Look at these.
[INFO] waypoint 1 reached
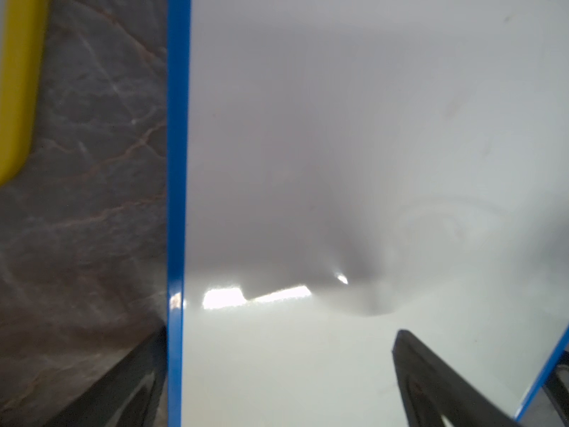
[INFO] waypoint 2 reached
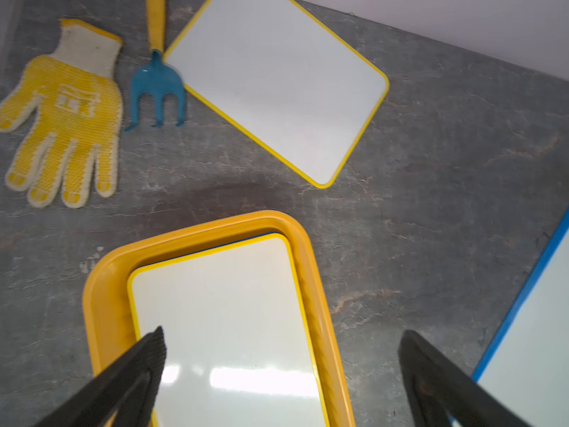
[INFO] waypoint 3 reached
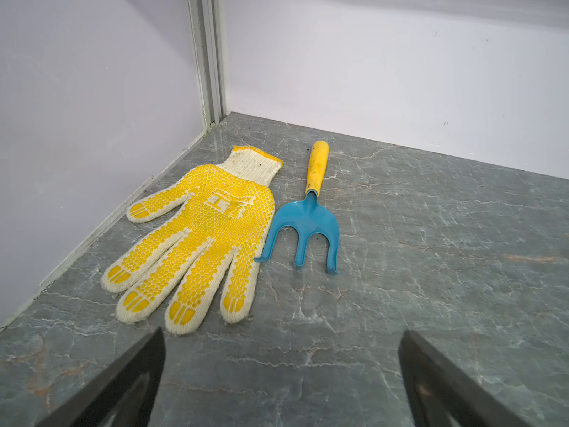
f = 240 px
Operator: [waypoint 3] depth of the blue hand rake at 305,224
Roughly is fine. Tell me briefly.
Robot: About 257 millimetres from the camera.
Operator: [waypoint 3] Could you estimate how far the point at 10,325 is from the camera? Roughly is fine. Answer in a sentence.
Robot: I'd estimate 172 millimetres.
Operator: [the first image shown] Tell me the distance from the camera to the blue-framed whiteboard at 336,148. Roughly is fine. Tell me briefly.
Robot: Somewhere near 79 millimetres.
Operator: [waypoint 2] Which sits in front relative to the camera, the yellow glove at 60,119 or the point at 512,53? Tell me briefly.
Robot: The yellow glove at 60,119, I think.
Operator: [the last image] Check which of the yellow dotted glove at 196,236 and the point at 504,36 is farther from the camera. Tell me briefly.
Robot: Looks like the point at 504,36.
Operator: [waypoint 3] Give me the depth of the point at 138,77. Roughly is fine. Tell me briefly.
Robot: 294 millimetres from the camera.
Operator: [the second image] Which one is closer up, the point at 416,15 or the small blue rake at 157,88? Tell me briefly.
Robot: The small blue rake at 157,88.
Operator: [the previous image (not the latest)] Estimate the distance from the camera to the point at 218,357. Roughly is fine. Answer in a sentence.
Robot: I'd estimate 315 millimetres.
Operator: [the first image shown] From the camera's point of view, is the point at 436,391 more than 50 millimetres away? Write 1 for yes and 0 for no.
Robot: 1
